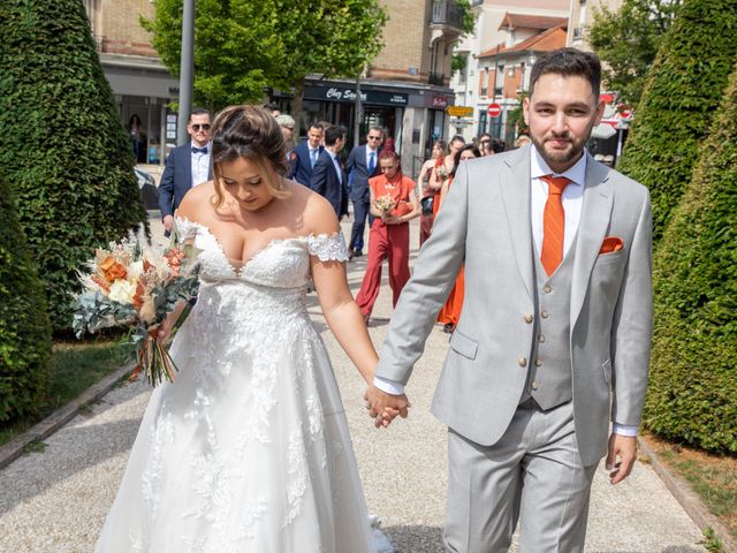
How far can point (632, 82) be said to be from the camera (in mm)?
29656

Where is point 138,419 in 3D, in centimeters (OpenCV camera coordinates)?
(-161, 100, 663)

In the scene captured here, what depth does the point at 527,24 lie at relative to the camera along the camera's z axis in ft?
247

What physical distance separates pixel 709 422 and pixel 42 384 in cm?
436

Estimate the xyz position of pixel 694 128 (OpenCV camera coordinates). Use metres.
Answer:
(2.78, -1.26, 8.09)

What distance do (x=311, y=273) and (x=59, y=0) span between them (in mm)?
5613

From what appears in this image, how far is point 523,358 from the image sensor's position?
125 inches

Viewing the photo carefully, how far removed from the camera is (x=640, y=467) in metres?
6.31

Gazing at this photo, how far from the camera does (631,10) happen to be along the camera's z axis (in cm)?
2966

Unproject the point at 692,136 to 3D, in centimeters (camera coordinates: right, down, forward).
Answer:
(277, -120, 811)

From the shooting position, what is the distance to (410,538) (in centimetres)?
486

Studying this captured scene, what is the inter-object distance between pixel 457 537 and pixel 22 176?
6200mm

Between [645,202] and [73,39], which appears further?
[73,39]

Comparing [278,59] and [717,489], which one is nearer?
[717,489]

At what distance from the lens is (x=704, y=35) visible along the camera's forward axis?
7961 millimetres

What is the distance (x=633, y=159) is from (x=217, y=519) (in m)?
5.97

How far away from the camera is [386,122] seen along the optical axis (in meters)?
48.5

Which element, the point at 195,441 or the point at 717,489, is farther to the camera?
the point at 717,489

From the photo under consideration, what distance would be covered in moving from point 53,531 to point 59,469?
2.91ft

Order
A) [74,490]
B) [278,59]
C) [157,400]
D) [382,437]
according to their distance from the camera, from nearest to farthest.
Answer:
[157,400]
[74,490]
[382,437]
[278,59]

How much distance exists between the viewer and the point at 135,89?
3875 centimetres

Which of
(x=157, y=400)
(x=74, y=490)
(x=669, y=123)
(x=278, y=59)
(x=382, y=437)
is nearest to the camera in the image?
(x=157, y=400)

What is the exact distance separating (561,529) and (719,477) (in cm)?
314
